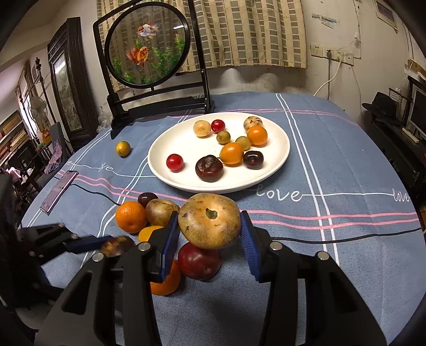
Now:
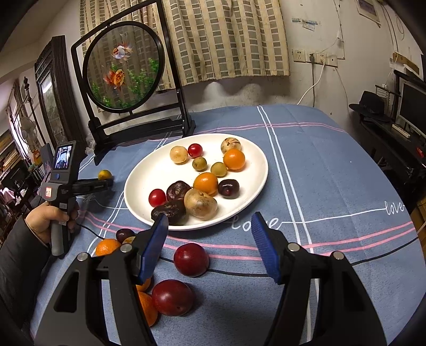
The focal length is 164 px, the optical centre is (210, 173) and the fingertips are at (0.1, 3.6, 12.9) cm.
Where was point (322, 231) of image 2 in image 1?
[338, 204]
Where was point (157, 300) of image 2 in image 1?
[185, 261]
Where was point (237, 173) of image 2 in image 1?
[259, 148]
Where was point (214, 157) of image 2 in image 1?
[237, 133]
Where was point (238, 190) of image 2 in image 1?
[262, 162]
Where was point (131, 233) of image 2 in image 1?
[154, 196]
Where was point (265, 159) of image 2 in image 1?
[287, 137]
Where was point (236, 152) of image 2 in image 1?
[260, 128]
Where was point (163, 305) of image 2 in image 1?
[191, 265]
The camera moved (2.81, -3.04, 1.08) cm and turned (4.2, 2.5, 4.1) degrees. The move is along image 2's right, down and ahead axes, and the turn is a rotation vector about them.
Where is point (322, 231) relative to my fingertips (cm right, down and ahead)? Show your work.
Same point in image 1: (338, 204)
Lens distortion: too large to triangulate
Depth ≈ 16.0 cm
Right of the camera ≈ 13.8 cm
Down from the camera ≈ 7.2 cm
From the fingertips = (right, down, depth) − fingertips = (13.8, 7.2, 16.0) − (0.1, 3.6, 12.9) = (13.7, 3.6, 3.1) cm
Between the fingers? no
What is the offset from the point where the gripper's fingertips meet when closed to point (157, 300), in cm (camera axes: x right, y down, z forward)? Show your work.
Same point in image 1: (185, 261)
Lens distortion: too large to triangulate
Depth ≈ 11.6 cm
Right of the camera ≈ -5.1 cm
Down from the camera ≈ 12.2 cm
From the fingertips = (right, down, depth) − fingertips = (-5.1, 12.2, 11.6) − (0.1, 3.6, 12.9) = (-5.2, 8.6, -1.3) cm
Between the fingers? no
